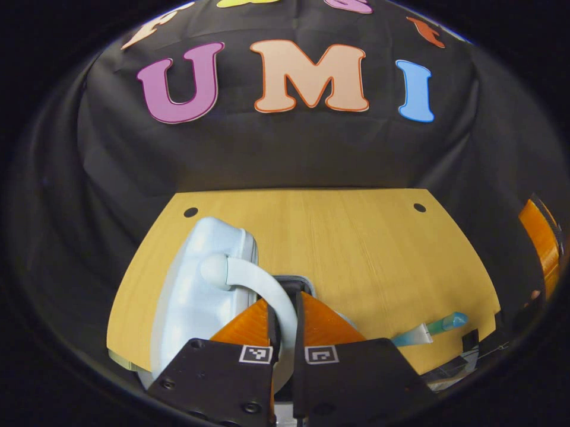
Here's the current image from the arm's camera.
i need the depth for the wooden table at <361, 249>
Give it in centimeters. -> 46.7
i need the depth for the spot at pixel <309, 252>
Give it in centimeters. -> 46.8
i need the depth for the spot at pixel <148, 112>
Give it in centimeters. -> 41.9
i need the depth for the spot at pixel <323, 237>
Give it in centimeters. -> 50.7
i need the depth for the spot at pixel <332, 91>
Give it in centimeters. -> 42.4
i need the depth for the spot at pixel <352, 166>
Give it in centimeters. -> 62.1
